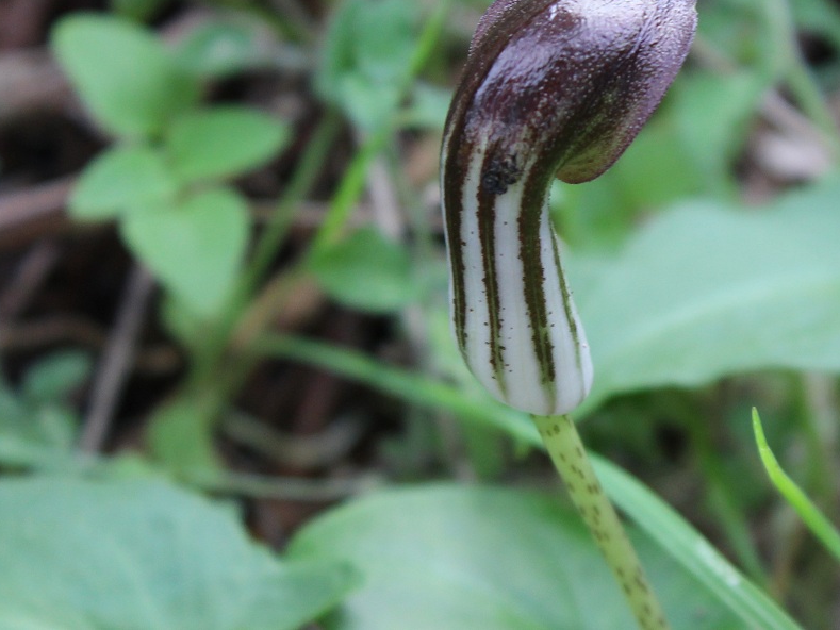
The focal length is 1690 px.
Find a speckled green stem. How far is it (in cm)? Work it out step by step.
Pixel: (599, 516)
Edge pixels: (547, 417), (657, 628)
Apparent size = √((657 - 547)² + (628 - 417)²) = 238 px
Physical size ≈ 2.5 cm
Depth = focal length · physical size / apparent size = 1690 · 2.5 / 238 = 17.8 cm
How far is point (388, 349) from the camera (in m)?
0.319
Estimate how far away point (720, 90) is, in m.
0.309
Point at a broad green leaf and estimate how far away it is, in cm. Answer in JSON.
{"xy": [835, 270], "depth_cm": 25.7}
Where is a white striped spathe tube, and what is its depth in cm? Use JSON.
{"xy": [536, 135], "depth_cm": 16.2}
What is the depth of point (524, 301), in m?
0.167
